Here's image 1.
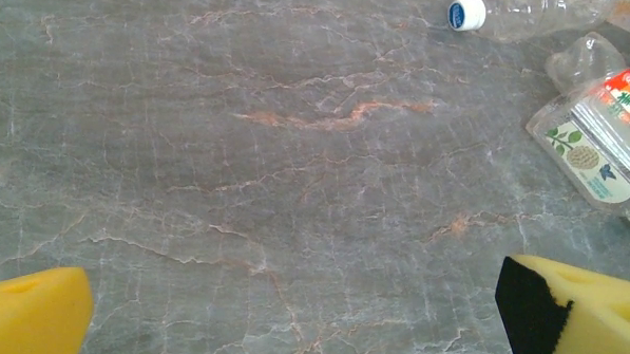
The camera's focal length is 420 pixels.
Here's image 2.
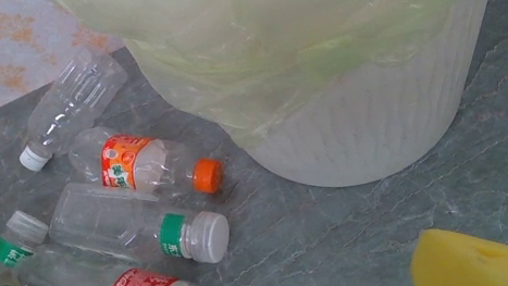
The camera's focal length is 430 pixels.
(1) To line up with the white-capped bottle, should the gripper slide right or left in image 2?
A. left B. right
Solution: A. left
